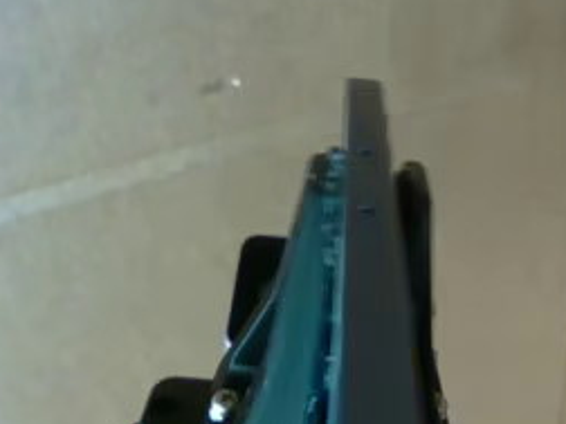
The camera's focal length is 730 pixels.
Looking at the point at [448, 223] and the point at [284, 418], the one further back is the point at [448, 223].
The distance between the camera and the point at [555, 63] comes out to 0.444 meters.
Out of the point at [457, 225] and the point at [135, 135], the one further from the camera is the point at [457, 225].
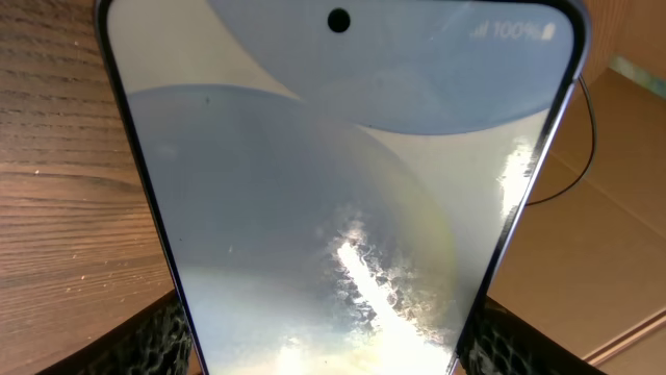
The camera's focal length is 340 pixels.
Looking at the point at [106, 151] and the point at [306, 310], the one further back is the point at [106, 151].
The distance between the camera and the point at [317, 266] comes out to 0.077 meters.
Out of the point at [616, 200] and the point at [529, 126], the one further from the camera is the point at [616, 200].
